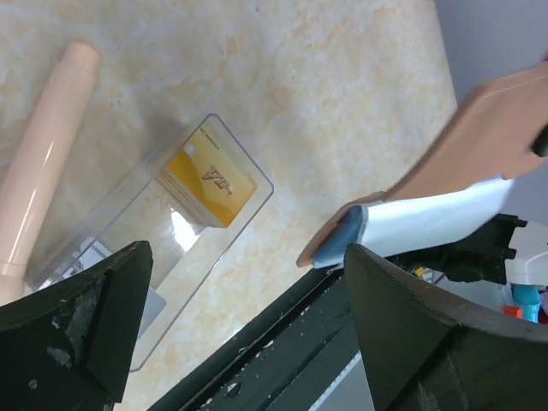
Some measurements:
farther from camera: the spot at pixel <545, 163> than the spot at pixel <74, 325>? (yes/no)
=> Yes.
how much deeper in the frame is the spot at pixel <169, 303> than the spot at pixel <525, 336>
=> By about 28.9 centimetres.
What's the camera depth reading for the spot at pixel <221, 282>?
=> Looks like 38.9 centimetres.
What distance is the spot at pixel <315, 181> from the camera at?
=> 47.0 centimetres from the camera.
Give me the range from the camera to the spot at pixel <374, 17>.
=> It's about 53.4 centimetres away.
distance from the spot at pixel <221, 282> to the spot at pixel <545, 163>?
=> Roughly 65.0 centimetres.
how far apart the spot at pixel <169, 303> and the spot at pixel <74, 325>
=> I'd say 28.5 centimetres.
